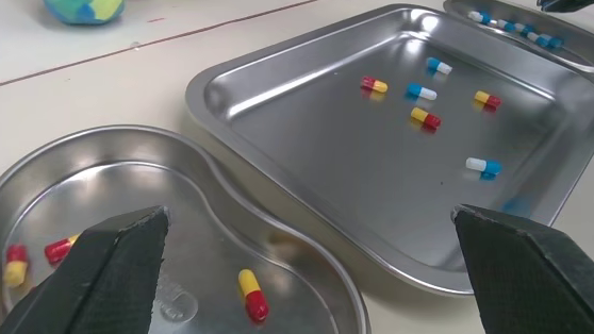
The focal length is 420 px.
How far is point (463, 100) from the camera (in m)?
0.335
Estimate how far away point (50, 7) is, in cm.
31.6
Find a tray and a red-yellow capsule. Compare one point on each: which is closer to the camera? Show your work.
Tray: pixel (287, 105), depth: about 29.4 cm
Red-yellow capsule: pixel (254, 298), depth: about 17.6 cm
Compare the depths: 17.6 < 29.4
Closer: red-yellow capsule
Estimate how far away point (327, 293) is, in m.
0.178
